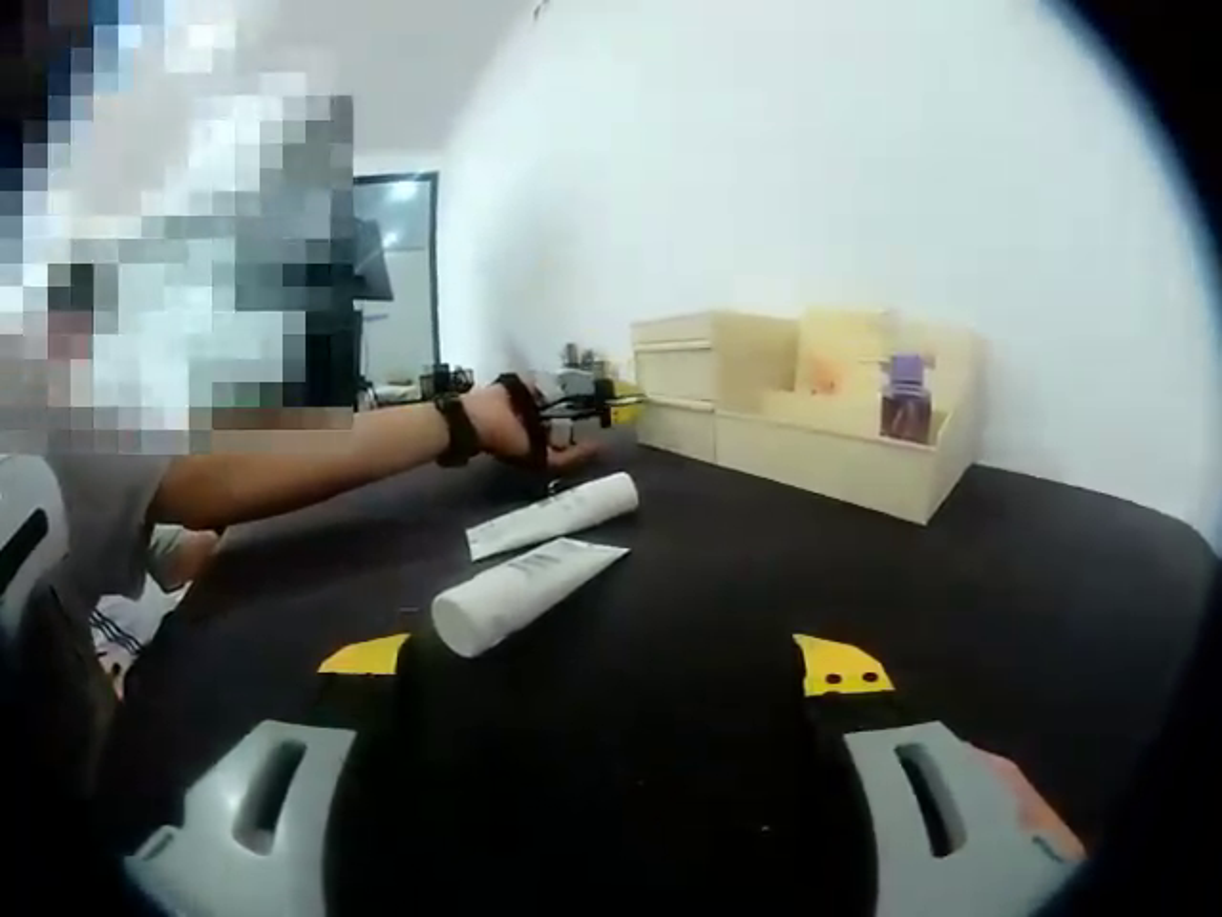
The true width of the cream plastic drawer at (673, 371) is 5.6cm.
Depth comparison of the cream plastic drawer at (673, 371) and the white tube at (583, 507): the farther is the cream plastic drawer.
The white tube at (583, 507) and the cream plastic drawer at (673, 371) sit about 21.7cm from each other.
